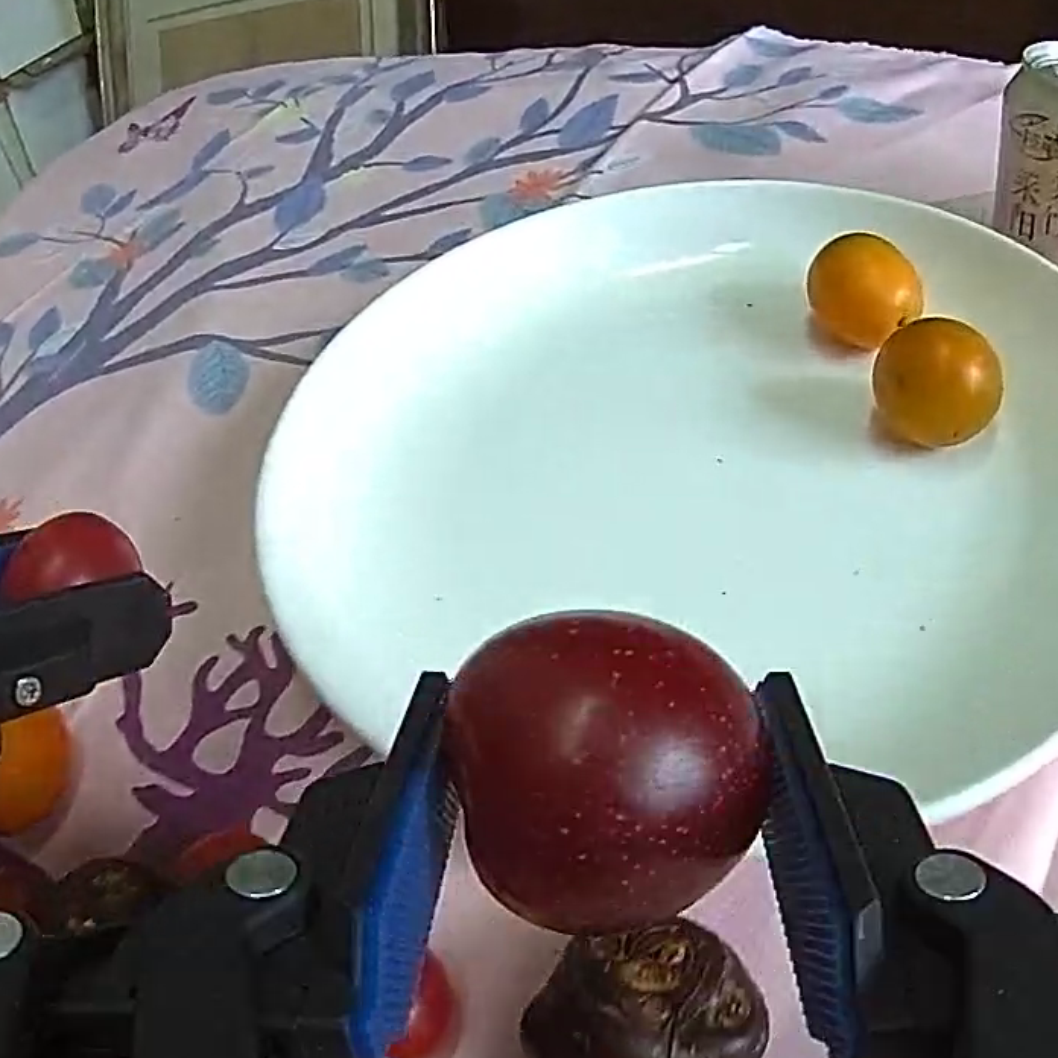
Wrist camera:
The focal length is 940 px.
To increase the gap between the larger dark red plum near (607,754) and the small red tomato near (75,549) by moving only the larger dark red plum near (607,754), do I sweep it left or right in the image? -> Right
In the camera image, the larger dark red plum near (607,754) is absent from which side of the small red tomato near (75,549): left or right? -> Left
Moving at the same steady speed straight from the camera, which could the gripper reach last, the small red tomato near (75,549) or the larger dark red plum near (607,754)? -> The small red tomato
